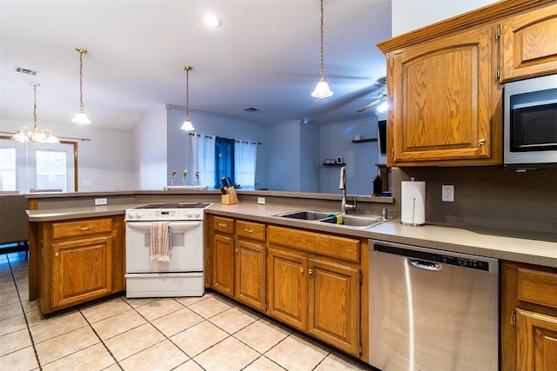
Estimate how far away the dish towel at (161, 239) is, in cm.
247.1
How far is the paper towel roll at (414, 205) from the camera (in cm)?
171.2
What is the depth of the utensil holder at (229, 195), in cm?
317.8
